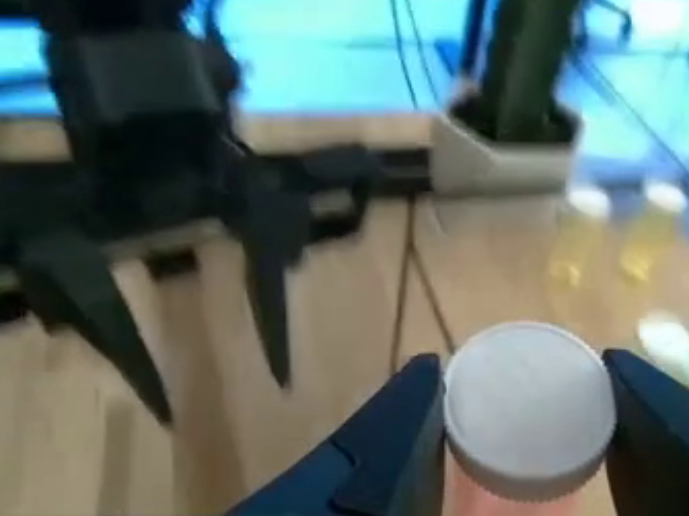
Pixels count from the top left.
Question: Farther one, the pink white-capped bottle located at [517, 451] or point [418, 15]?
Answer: Point [418, 15].

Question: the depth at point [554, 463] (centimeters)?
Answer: 8.8 centimetres.

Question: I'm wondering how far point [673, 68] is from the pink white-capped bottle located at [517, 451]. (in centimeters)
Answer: 352.4 centimetres.

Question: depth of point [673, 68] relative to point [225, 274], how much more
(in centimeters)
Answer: 246.9 centimetres.

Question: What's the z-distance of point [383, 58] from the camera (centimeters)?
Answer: 296.5 centimetres.

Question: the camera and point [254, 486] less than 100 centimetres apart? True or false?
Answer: True.

